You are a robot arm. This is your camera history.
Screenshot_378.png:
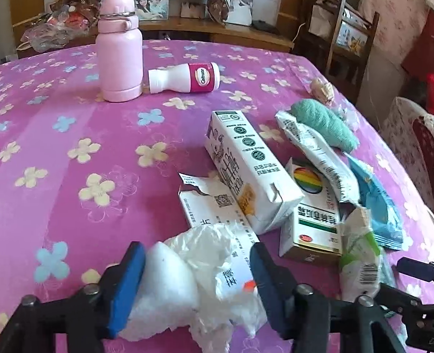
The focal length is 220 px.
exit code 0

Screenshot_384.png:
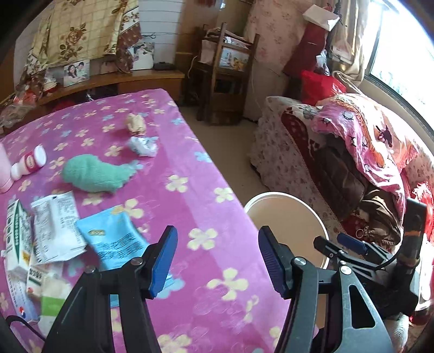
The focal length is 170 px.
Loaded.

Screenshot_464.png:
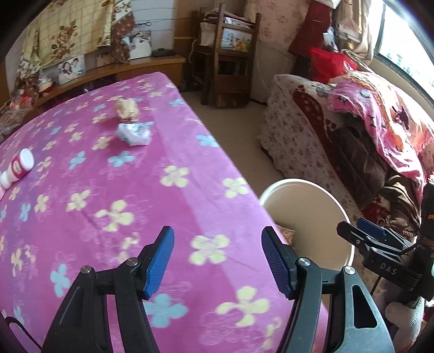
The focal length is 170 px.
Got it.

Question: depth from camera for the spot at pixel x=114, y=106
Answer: 33.1 centimetres

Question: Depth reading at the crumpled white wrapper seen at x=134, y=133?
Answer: 22.7 centimetres

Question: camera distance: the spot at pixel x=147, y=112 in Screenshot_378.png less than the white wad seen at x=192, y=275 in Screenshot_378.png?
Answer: no

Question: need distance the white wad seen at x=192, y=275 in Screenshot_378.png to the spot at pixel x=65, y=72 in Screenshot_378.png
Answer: 51.2 centimetres

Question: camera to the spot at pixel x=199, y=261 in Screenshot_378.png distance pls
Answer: 11.6 centimetres

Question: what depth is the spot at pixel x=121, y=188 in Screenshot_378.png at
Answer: 19.6 centimetres

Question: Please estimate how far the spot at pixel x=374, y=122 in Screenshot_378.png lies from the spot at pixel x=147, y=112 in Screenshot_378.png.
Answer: 179.7 centimetres

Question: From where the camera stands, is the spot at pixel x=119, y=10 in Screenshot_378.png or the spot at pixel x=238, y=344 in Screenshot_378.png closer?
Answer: the spot at pixel x=238, y=344 in Screenshot_378.png

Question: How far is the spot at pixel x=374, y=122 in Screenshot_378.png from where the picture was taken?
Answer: 140.7 centimetres

